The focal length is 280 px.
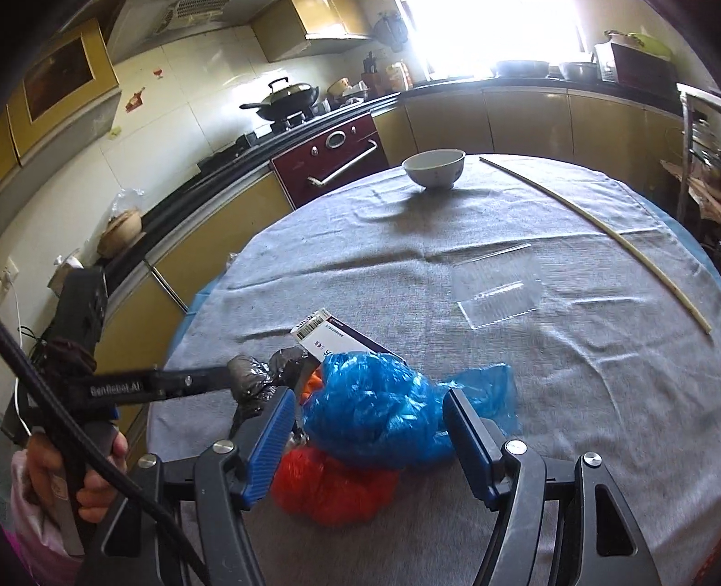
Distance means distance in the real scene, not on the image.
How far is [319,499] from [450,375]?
0.448ft

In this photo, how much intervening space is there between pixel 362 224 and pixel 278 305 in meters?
0.196

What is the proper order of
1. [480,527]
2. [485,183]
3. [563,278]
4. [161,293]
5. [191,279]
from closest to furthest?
[480,527]
[563,278]
[485,183]
[161,293]
[191,279]

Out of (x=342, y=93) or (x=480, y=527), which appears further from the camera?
(x=342, y=93)

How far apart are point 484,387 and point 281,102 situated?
124.8cm

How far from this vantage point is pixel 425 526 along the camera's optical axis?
129mm

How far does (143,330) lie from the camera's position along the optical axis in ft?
1.539

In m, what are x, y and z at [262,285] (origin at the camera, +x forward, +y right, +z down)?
(0.426, -0.155, -0.014)

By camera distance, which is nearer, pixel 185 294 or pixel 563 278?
pixel 563 278

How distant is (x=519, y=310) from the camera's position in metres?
0.229

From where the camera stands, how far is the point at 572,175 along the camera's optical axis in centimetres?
38.4

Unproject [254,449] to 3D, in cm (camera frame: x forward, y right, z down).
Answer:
(7.4, -3.4, 4.8)

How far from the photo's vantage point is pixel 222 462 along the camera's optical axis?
0.210 feet

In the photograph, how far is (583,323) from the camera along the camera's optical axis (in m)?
0.191

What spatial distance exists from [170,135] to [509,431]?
1.377 metres

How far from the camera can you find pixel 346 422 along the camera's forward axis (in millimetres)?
125

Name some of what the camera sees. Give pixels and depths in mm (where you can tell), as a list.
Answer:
- blue bag [376, 415]: 123 mm
- round bench [590, 360]: 165 mm
- white bowl [434, 169]: 416 mm
- red bag [330, 488]: 133 mm
- long pale stick [610, 232]

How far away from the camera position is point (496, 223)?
0.341 metres
